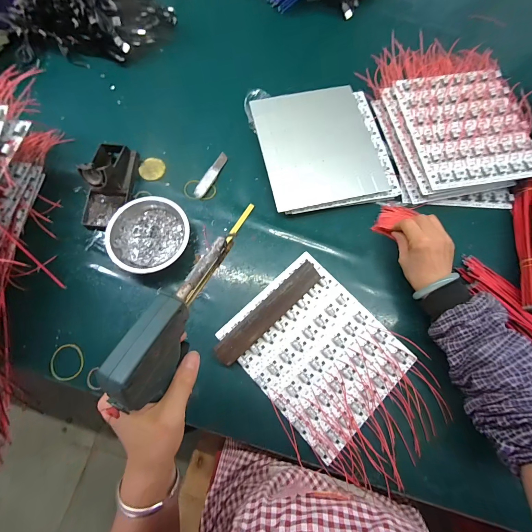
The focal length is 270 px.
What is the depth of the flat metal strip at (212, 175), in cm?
50.7
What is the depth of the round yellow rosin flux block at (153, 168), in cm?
51.0
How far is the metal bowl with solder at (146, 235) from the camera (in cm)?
44.8
